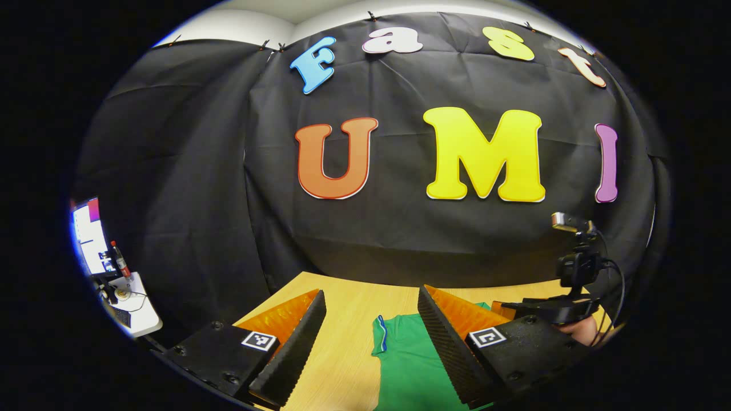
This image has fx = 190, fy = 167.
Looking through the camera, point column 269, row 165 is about 535 mm away.
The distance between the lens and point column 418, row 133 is 414 mm.
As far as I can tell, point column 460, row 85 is 347 mm from the camera.
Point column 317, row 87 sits 454 mm from the camera.
